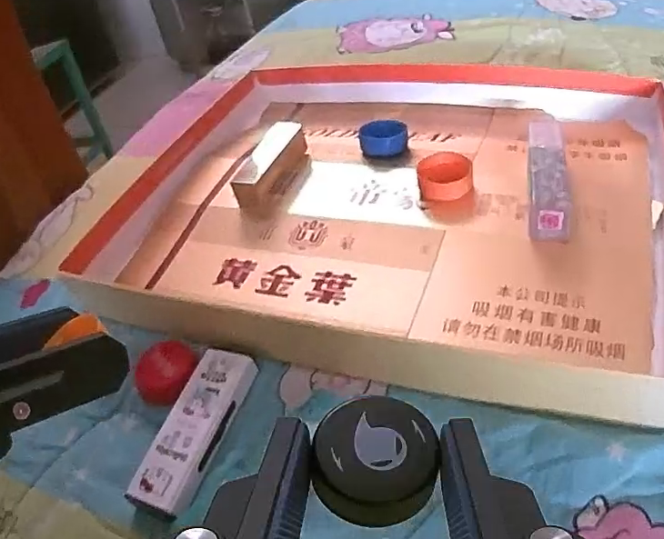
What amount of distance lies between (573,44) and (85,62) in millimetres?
2765

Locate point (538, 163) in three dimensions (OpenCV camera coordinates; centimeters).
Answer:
(10.3, -5.4, 26.5)

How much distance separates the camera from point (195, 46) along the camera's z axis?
83.84 inches

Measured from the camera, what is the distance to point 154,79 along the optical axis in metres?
2.517

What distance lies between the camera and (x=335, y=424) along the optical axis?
12.2cm

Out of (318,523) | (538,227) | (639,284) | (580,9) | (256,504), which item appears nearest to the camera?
(256,504)

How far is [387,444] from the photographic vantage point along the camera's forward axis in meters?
0.117

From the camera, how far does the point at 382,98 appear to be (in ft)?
1.276

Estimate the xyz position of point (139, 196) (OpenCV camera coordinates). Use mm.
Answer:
(-119, -45, 332)

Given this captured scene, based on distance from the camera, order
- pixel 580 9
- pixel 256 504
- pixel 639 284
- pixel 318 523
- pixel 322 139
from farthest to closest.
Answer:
pixel 580 9, pixel 322 139, pixel 639 284, pixel 318 523, pixel 256 504

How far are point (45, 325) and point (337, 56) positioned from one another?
398 mm

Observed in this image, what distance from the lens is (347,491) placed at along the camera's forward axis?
0.367 feet

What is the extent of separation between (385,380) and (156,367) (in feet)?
0.337

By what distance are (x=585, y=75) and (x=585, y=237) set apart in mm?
130

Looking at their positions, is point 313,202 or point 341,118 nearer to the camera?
point 313,202

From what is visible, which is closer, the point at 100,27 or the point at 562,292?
the point at 562,292

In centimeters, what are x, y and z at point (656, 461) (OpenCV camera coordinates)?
(11.4, 6.8, 16.6)

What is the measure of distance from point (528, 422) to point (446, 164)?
0.153 metres

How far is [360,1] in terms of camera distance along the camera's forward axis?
2.054 ft

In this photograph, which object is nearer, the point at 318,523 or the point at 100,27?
the point at 318,523

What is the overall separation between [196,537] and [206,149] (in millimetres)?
333

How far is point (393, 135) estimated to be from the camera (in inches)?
13.50

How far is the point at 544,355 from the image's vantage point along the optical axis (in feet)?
0.697
